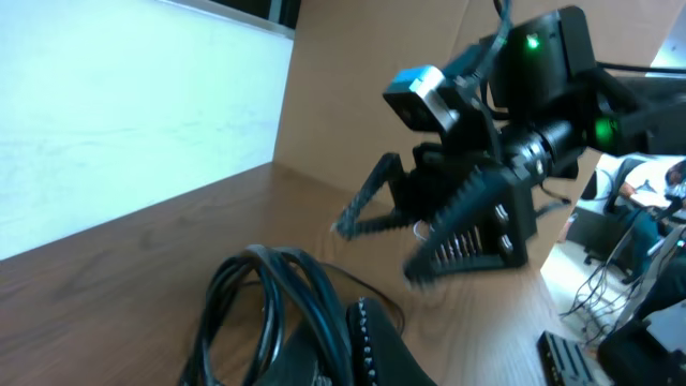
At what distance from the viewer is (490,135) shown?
0.229 m

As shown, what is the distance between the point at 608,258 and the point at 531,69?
143.72 inches

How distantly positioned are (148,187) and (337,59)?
0.557 meters

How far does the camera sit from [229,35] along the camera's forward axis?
697 mm

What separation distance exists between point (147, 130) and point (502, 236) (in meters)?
0.589

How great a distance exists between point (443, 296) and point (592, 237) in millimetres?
3419

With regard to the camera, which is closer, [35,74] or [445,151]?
[445,151]

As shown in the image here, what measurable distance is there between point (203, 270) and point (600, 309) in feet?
9.559

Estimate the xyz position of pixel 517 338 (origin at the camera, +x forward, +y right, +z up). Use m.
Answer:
(0.592, 0.294, -0.249)

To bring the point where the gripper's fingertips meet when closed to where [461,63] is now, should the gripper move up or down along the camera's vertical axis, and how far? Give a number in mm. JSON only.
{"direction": "up", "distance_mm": 117}

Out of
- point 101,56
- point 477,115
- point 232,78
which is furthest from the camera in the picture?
point 232,78

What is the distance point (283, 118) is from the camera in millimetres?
1015

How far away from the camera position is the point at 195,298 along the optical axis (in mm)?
475

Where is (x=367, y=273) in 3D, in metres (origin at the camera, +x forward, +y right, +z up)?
(0.653, 0.041, -0.151)

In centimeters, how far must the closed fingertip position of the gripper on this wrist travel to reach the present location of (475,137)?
18.2

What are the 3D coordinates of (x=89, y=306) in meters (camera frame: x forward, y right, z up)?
(0.416, -0.309, -0.137)

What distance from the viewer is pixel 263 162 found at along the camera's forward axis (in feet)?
3.339

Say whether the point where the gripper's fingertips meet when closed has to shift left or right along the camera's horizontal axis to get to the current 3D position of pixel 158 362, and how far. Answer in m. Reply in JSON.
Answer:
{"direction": "left", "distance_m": 0.202}

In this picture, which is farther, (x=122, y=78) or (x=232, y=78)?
(x=232, y=78)

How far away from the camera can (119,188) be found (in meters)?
0.574

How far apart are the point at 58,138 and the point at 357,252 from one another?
0.518 metres

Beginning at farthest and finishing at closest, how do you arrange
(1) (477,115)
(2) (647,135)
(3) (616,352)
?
(3) (616,352)
(2) (647,135)
(1) (477,115)

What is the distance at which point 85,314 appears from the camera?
404 mm

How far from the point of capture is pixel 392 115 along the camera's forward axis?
0.912m

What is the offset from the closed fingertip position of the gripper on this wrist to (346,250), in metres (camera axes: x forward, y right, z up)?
(0.618, 0.004, -0.083)

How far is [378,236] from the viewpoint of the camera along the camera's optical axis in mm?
812

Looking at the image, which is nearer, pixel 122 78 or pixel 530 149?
pixel 530 149
